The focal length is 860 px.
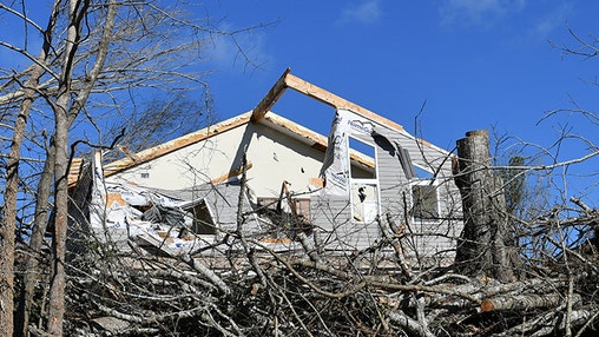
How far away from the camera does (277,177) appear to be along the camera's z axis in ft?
55.8

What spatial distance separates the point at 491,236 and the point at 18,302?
464 centimetres

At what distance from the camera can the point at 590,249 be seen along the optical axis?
7.53 m

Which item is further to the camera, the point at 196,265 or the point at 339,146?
the point at 339,146

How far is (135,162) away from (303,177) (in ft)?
15.4

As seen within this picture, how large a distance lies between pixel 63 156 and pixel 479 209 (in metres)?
3.46

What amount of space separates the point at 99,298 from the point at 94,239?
590 mm

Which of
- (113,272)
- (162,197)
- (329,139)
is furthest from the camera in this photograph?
(329,139)

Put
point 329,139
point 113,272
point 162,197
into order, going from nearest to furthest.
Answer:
1. point 113,272
2. point 162,197
3. point 329,139

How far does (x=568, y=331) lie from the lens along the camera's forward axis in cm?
655

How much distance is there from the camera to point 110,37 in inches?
272

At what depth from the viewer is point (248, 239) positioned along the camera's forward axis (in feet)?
24.5

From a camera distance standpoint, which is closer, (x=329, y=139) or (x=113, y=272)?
(x=113, y=272)

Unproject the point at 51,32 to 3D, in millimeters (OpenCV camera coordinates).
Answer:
(-1953, -1068, 6849)

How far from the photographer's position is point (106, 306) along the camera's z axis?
25.5 ft

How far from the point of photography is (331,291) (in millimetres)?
6945

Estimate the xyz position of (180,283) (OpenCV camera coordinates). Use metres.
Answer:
(-1.03, 1.00, 7.43)

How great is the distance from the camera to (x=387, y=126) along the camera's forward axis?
14.3 m

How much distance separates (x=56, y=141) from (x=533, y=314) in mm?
4041

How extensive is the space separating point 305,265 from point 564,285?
2165 mm

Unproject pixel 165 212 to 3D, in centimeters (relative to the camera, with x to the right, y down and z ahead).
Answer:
(-154, 51, 991)

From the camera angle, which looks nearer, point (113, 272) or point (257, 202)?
point (113, 272)

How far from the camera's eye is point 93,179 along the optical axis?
39.3 feet
